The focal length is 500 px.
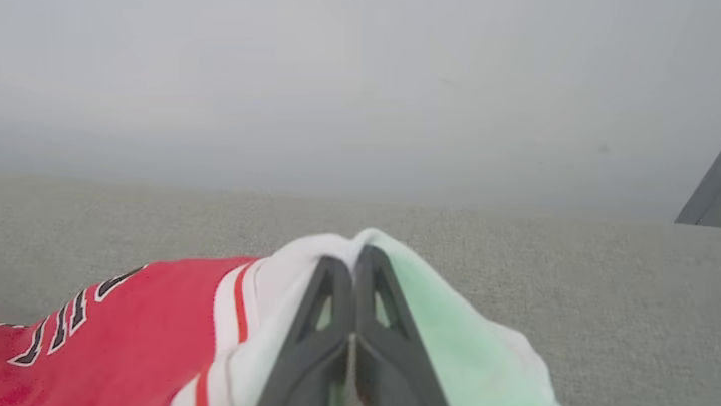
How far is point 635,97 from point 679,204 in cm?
15.3

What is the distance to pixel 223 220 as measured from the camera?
362 millimetres

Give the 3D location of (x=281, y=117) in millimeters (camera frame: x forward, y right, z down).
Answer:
(487, -79, -85)

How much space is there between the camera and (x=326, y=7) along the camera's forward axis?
0.396 m

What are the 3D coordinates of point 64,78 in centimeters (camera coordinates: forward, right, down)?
(48.3, -30.1, -12.6)

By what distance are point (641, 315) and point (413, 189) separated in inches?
10.60

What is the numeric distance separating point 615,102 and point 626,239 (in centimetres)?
14.8

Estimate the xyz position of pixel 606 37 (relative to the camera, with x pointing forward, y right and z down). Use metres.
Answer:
(0.391, 0.194, -0.131)

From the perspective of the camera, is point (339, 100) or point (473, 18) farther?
point (339, 100)

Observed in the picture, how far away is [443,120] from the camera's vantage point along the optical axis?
0.468 meters

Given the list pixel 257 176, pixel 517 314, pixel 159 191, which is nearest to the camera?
pixel 517 314

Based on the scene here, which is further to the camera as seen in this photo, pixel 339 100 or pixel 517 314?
pixel 339 100

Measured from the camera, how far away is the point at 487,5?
0.382m

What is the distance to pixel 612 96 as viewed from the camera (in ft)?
1.407

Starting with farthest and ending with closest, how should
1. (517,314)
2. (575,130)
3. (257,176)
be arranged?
(257,176) > (575,130) > (517,314)

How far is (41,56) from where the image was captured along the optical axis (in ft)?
1.529

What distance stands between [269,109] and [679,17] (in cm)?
35.1

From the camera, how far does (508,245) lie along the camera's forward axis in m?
0.340

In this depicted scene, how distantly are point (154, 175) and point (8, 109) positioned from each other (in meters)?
0.170

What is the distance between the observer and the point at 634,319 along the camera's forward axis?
0.304 meters

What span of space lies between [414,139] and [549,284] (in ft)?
0.704

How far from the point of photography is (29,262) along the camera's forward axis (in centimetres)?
34.3
